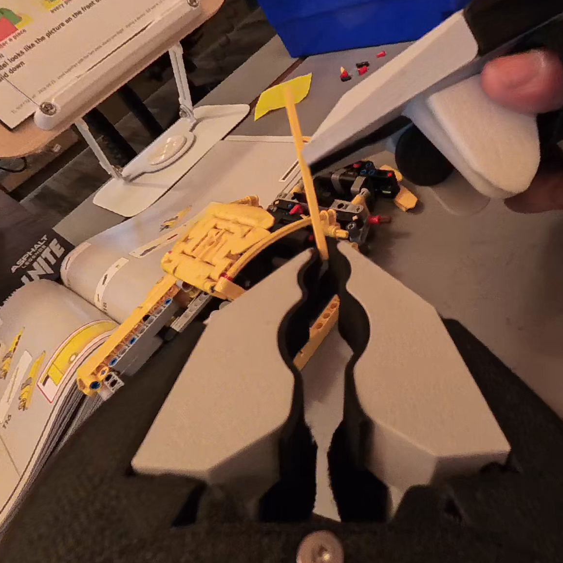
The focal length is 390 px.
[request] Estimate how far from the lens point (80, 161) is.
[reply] Depth: 3395 millimeters.
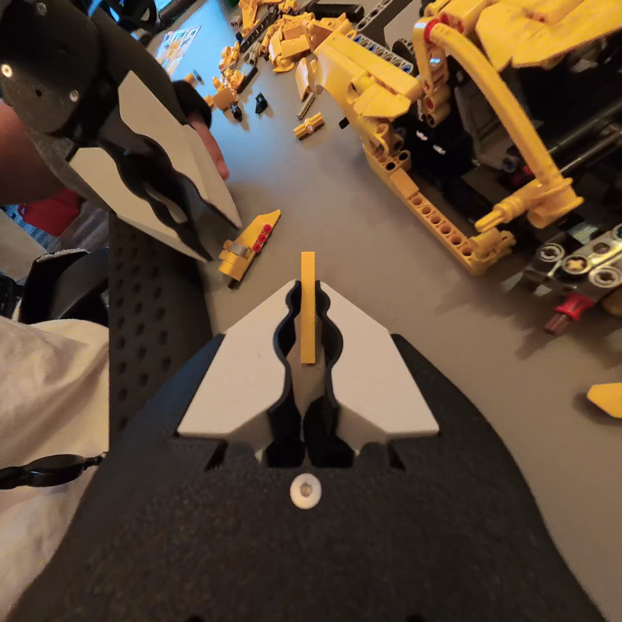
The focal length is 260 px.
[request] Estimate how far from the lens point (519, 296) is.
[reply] Depth: 114 millimeters.
